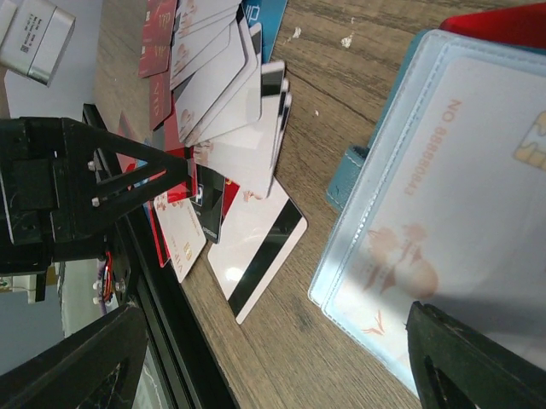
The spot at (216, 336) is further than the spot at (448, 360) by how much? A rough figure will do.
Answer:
0.14 m.
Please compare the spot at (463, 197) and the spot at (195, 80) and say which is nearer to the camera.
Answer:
The spot at (463, 197).
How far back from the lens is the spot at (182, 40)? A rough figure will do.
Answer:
0.25 m.
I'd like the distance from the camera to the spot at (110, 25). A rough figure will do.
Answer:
0.44 m.
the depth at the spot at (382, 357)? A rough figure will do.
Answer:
0.10 m.
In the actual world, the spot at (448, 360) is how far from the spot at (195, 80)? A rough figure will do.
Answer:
0.22 m.
